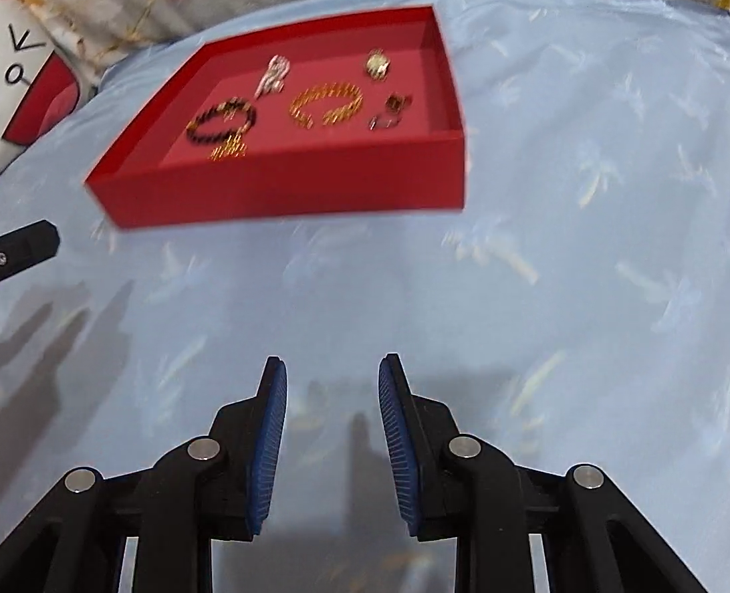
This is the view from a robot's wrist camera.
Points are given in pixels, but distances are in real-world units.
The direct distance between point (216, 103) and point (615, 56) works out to 38.7 centimetres.
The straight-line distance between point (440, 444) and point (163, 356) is 16.0 centimetres.
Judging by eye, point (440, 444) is 8.5 centimetres from the camera.
